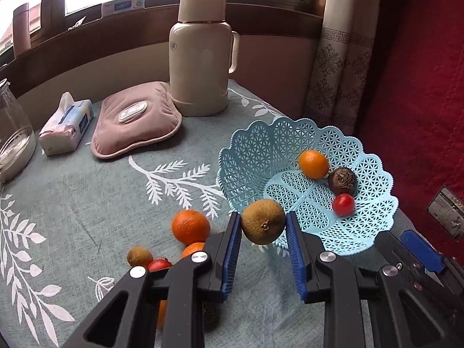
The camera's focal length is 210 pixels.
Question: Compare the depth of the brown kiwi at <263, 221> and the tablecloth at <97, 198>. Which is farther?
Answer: The tablecloth is the farther one.

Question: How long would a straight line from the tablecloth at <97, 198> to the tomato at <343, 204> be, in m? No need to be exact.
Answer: ~0.32 m

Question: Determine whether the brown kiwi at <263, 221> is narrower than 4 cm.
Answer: yes

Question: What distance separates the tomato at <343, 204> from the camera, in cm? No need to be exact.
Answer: That's 23 cm.

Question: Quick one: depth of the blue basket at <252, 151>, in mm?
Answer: Close to 282 mm.

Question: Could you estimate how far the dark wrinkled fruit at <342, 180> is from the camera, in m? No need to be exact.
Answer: Approximately 0.26 m.

